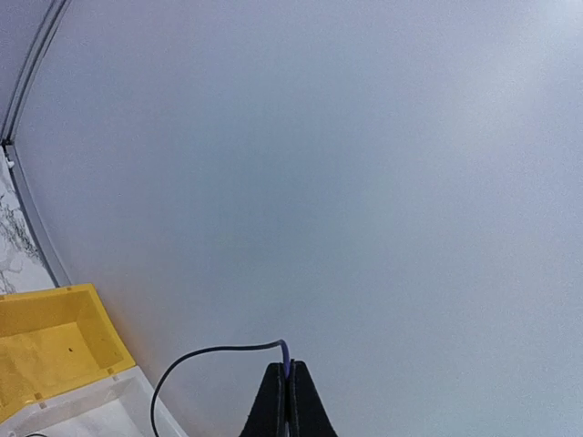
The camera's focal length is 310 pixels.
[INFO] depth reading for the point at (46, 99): 42 cm
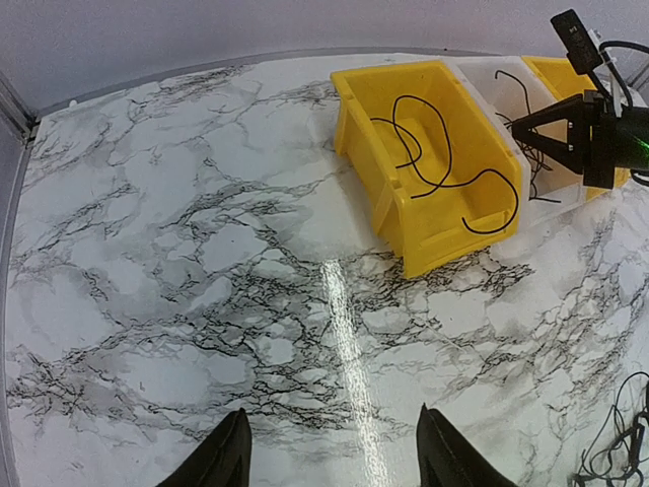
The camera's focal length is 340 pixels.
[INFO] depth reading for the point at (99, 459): 21 cm
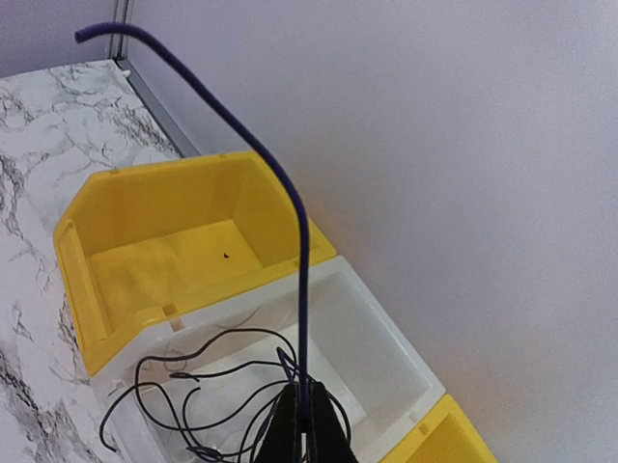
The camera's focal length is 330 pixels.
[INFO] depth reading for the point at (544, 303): 16 cm
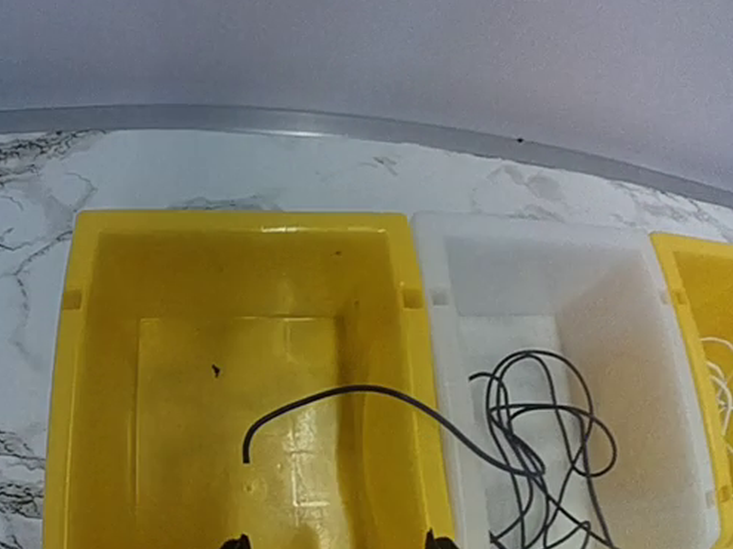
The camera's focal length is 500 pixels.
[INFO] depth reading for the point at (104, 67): 26 cm
